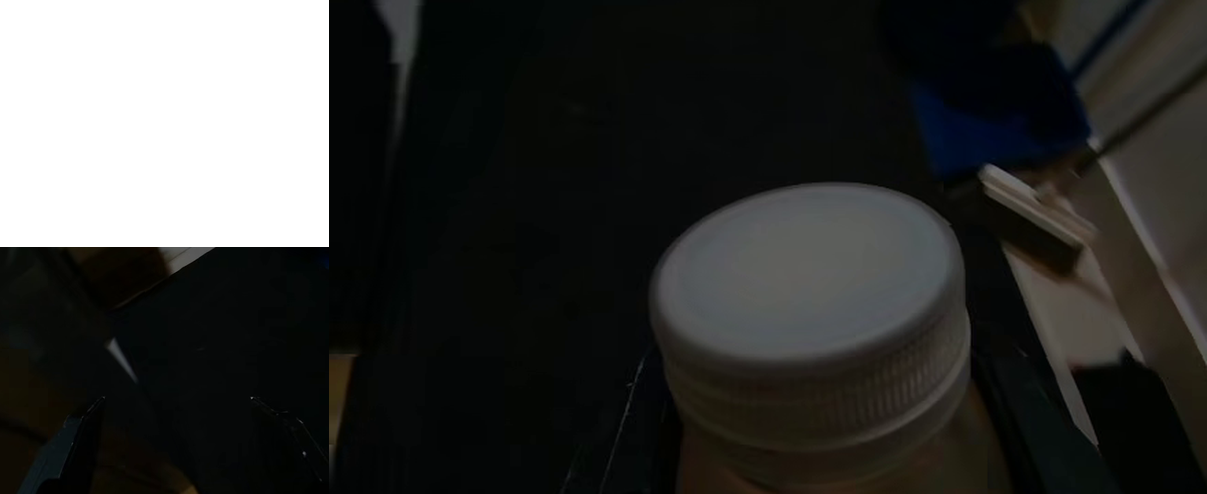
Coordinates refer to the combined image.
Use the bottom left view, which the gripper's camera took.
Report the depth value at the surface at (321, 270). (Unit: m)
0.923
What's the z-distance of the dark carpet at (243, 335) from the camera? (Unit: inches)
34.1
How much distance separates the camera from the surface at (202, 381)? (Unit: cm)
82.0
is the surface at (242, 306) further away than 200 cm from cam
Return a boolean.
False
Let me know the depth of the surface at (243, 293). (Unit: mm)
959
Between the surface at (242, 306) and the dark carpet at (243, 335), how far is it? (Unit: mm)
136
